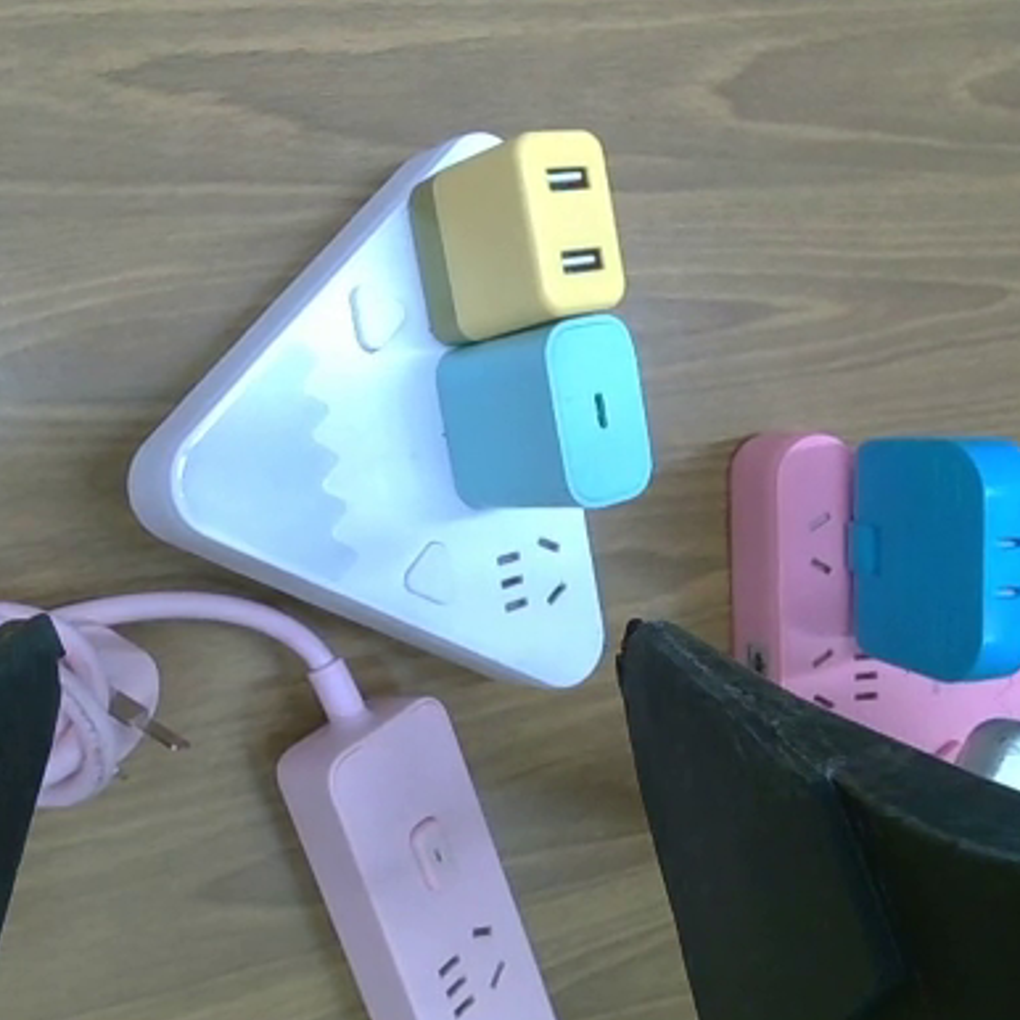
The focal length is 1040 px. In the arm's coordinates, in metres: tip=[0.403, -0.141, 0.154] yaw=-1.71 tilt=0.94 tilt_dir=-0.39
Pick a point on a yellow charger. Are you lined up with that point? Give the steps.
Yellow charger: at (516, 239)
Going straight down, the gripper lands at: (198, 592)
Gap right in the picture ≈ 0.058 m
Gap up in the picture ≈ 0.079 m
Picture right, in the arm's axes = (cos(yaw), sin(yaw)) = (cos(-1.71), sin(-1.71)) = (-0.139, -0.990)
Picture up, in the arm's axes = (-sin(yaw), cos(yaw)) = (0.990, -0.139)
Move = gap right × picture right + gap up × picture up = 0.058 × (-0.139, -0.990) + 0.079 × (0.990, -0.139) = (0.070, -0.068) m
Goal = tip + move = (0.403, -0.141) + (0.070, -0.068) = (0.473, -0.209) m
Length of the move = √(0.070² + (-0.068)²) = 0.098 m
Lined up (within 0.02 m)? 0.098 ≥ 0.02, so no
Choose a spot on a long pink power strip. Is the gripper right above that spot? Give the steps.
Long pink power strip: at (381, 799)
Going straight down, the gripper lands at: (198, 592)
Gap right in the picture ≈ 0.043 m
Gap up in the picture ≈ -0.053 m
Picture right, in the arm's axes = (cos(yaw), sin(yaw)) = (cos(-1.71), sin(-1.71)) = (-0.139, -0.990)
Picture up, in the arm's axes = (-sin(yaw), cos(yaw)) = (0.990, -0.139)
Move = gap right × picture right + gap up × picture up = 0.043 × (-0.139, -0.990) + (-0.053) × (0.990, -0.139) = (-0.058, -0.035) m
Goal = tip + move = (0.403, -0.141) + (-0.058, -0.035) = (0.345, -0.176) m
Length of the move = √((-0.058)² + (-0.035)²) = 0.068 m
Lined up (within 0.02 m)? 0.068 ≥ 0.02, so no
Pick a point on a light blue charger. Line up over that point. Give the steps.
Light blue charger: at (545, 418)
Going straight down, the gripper lands at: (198, 592)
Gap right in the picture ≈ 0.066 m
Gap up in the picture ≈ 0.040 m
Picture right, in the arm's axes = (cos(yaw), sin(yaw)) = (cos(-1.71), sin(-1.71)) = (-0.139, -0.990)
Picture up, in the arm's axes = (-sin(yaw), cos(yaw)) = (0.990, -0.139)
Move = gap right × picture right + gap up × picture up = 0.066 × (-0.139, -0.990) + 0.040 × (0.990, -0.139) = (0.030, -0.071) m
Goal = tip + move = (0.403, -0.141) + (0.030, -0.071) = (0.433, -0.212) m
Length of the move = √(0.030² + (-0.071)²) = 0.077 m
Already lined up (within 0.02 m)? 0.077 ≥ 0.02, so no
